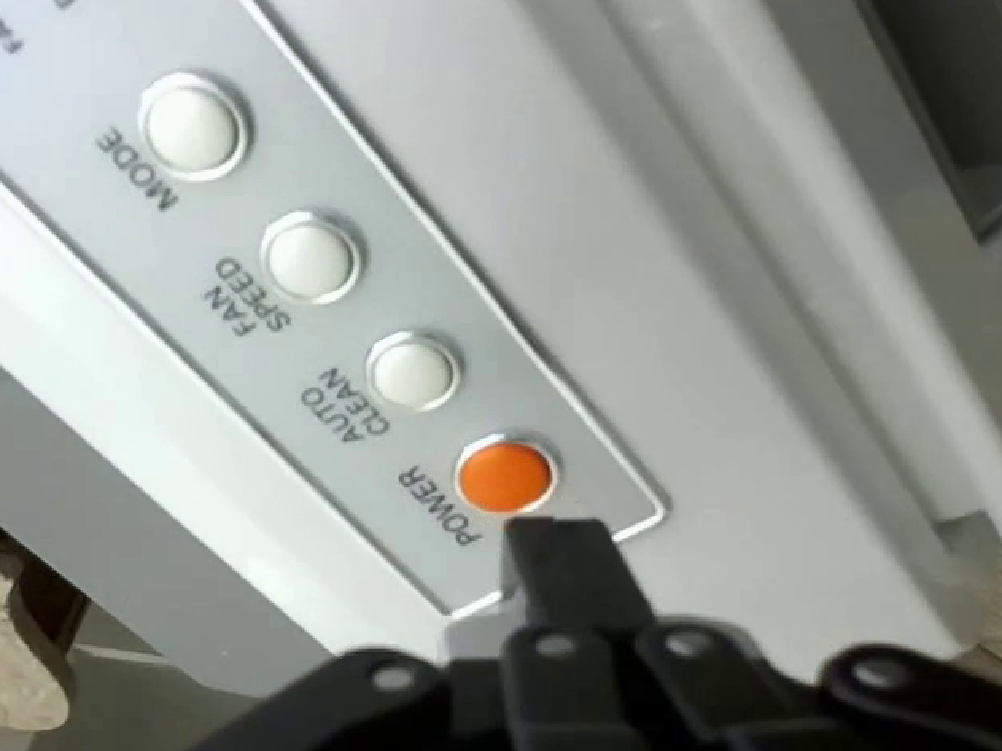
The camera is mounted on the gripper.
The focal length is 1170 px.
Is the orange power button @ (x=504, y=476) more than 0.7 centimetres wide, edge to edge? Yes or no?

Yes.

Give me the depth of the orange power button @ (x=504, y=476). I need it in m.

0.198

